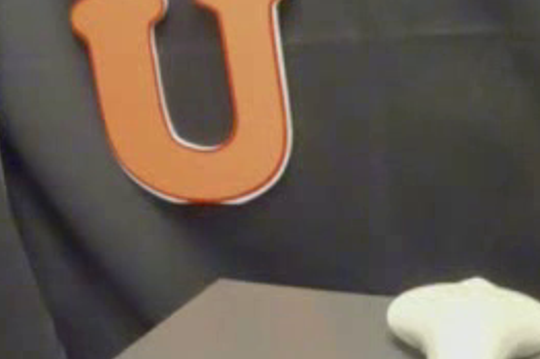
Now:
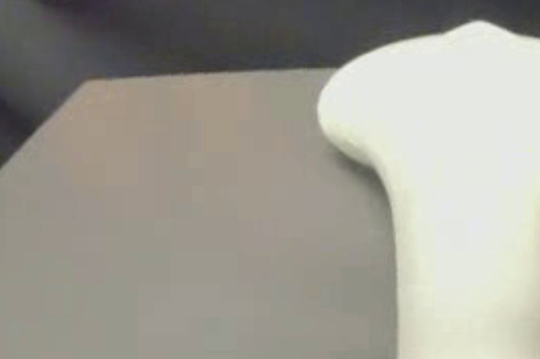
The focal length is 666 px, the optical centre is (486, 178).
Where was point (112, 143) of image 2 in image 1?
[251, 316]
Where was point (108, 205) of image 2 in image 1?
[255, 347]
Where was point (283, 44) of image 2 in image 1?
[345, 276]
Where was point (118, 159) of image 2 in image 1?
[258, 325]
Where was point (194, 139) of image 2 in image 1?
[307, 321]
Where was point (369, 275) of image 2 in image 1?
out of view
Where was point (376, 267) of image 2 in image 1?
out of view
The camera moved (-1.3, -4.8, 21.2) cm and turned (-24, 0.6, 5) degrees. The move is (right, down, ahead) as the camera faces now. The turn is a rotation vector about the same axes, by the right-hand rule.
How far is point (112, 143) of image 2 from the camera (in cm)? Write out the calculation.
In image 1: (251, 316)
Lens distortion: too large to triangulate
Depth: about 25.6 cm
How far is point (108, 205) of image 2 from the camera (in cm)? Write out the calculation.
In image 1: (255, 347)
Lens distortion: too large to triangulate
Depth: about 22.2 cm
